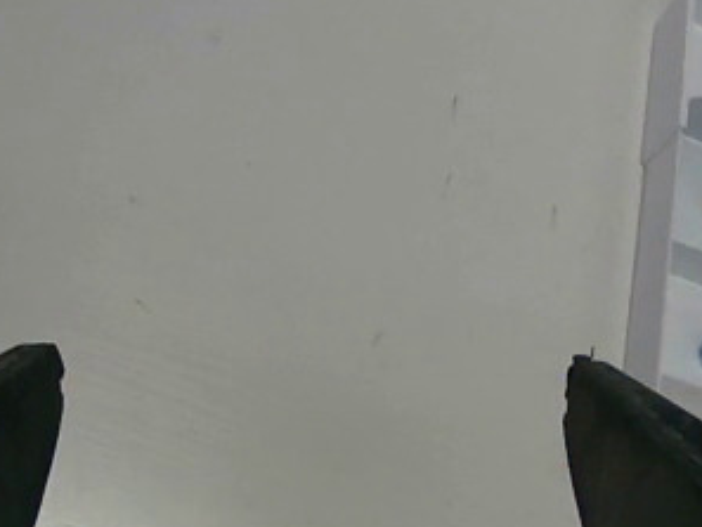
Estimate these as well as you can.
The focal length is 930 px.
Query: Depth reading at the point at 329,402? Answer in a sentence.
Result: I'd say 0.442 metres.
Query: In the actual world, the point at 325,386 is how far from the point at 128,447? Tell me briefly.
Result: Close to 0.096 metres.
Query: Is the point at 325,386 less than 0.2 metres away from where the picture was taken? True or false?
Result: False.
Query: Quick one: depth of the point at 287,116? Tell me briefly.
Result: Approximately 0.508 metres.
